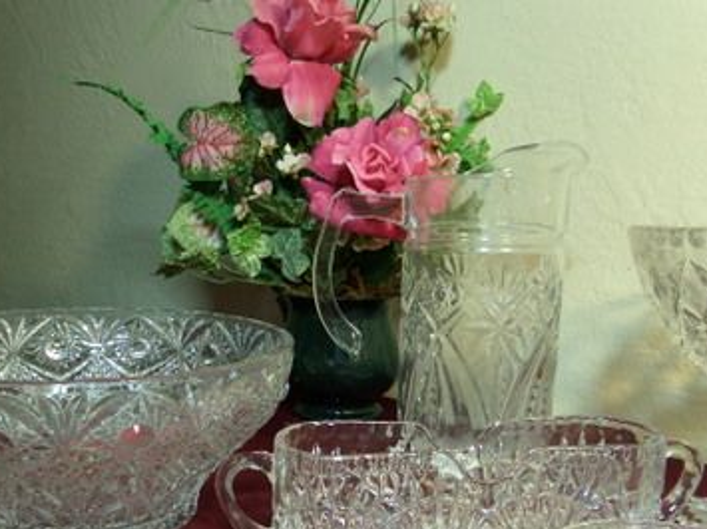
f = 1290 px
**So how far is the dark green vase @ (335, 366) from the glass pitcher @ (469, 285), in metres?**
0.155 m

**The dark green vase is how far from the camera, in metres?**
1.029 m

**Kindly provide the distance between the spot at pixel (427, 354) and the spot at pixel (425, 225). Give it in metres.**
0.098 m

